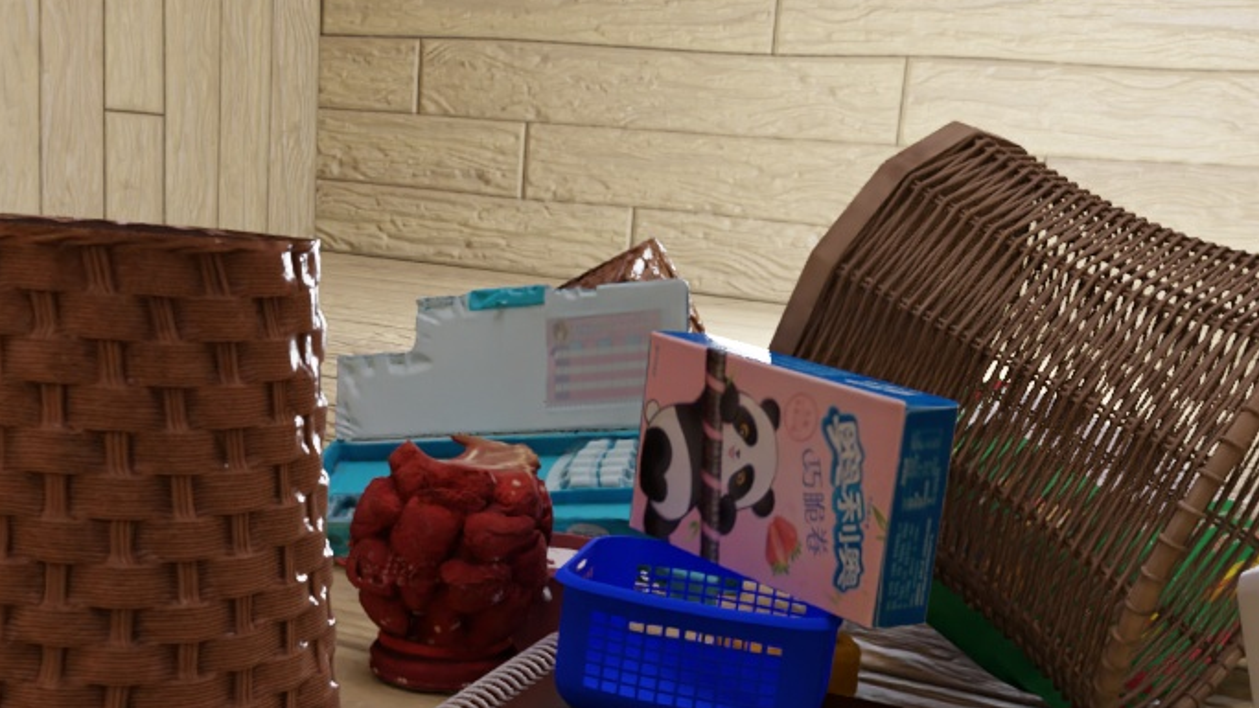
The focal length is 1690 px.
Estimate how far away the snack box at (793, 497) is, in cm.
67.5
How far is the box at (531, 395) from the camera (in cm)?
98.7
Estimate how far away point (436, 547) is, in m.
0.73
